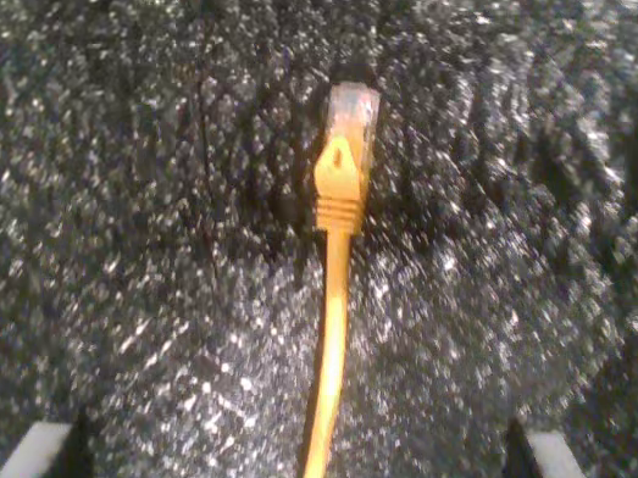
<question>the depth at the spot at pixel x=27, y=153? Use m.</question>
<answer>0.190 metres</answer>
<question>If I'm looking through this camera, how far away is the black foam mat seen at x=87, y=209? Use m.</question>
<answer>0.197 metres</answer>
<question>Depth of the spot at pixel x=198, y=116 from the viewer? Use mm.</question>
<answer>191 millimetres</answer>
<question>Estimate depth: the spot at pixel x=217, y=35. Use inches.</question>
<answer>7.3 inches</answer>
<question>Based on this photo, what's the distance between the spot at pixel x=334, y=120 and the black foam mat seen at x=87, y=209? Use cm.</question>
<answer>7.0 centimetres</answer>
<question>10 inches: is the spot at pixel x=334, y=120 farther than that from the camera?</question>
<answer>no</answer>
